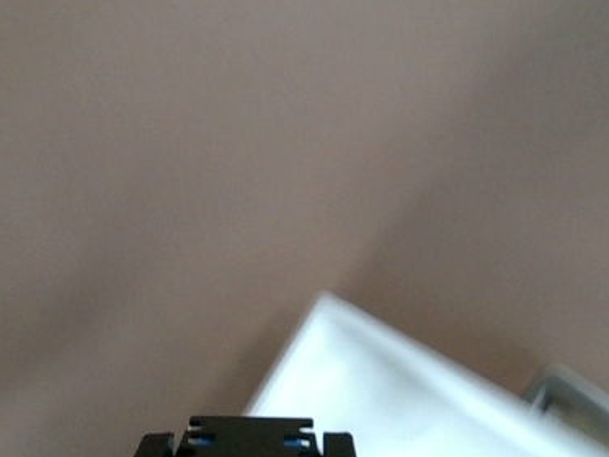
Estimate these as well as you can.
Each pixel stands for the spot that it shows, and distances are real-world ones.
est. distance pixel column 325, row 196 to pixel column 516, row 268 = 11.1cm
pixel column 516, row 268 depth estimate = 34.0cm
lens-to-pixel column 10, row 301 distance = 31.5cm
